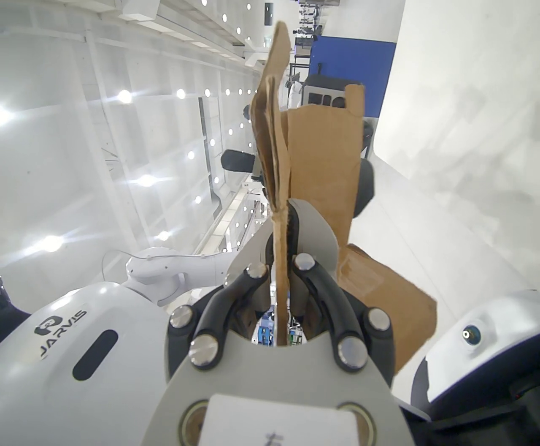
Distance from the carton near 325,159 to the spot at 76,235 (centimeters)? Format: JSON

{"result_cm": 436.4}

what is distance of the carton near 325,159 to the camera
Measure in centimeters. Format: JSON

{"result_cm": 14.0}

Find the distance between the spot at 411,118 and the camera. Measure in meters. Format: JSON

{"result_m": 0.398}

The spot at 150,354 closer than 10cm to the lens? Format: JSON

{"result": false}

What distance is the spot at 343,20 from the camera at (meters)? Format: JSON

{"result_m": 4.350}

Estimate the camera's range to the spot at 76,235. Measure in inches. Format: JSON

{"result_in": 118.7}

